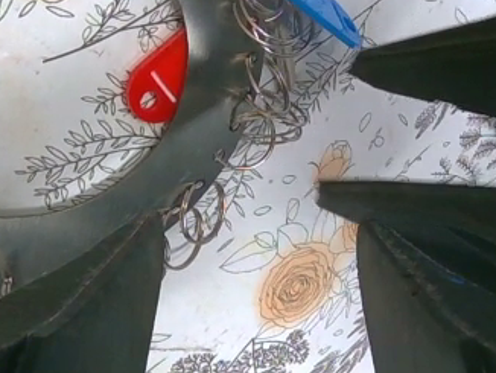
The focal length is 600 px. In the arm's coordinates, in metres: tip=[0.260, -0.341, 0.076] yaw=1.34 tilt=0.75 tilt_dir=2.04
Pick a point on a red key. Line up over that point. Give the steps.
Red key: at (155, 82)
Spot straight below the gripper: (159, 153)
Gap right in the picture ≈ 0.000 m
Gap up in the picture ≈ 0.024 m
Picture right, in the arm's axes = (cos(yaw), sin(yaw)) = (cos(1.34), sin(1.34)) = (0.229, 0.973)
Picture up, in the arm's axes = (-sin(yaw), cos(yaw)) = (-0.973, 0.229)
Move = gap right × picture right + gap up × picture up = 0.000 × (0.229, 0.973) + 0.024 × (-0.973, 0.229) = (-0.023, 0.005) m
New position = tip + move = (0.260, -0.341) + (-0.023, 0.005) = (0.237, -0.336) m
Distance to move = √((-0.023)² + 0.005²) = 0.024 m
Lined up before moving (within 0.02 m)? 0.024 ≥ 0.02, so no
